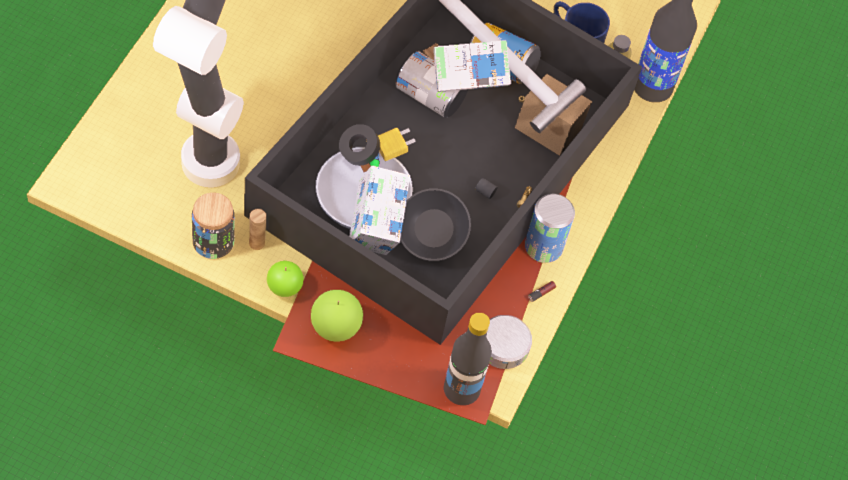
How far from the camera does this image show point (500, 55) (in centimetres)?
297.4

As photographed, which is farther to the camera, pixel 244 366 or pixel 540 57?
pixel 244 366

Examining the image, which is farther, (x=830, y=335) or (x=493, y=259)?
(x=830, y=335)

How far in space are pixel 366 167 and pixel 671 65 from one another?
22.16 inches

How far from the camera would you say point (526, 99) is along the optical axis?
3030 millimetres

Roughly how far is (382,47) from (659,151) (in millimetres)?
1079

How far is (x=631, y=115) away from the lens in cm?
314.9

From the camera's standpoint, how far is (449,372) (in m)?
2.77

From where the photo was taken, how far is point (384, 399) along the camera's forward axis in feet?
11.72

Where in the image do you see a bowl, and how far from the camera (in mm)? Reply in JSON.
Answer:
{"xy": [435, 224], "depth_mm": 2956}

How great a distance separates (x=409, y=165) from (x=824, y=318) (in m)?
1.18

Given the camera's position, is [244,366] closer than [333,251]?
No

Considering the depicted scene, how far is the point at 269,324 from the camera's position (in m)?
3.63

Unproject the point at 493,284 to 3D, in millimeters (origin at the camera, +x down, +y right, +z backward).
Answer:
(74, 116, -2944)

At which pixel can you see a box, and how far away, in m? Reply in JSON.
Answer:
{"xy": [379, 209], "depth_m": 2.845}

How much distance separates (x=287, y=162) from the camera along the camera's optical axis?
9.710 ft

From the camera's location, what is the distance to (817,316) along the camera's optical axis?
3.77 meters

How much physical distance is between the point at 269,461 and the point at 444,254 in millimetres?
768

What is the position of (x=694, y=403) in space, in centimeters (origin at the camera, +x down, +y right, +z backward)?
(33.6, 55.5, -363.7)
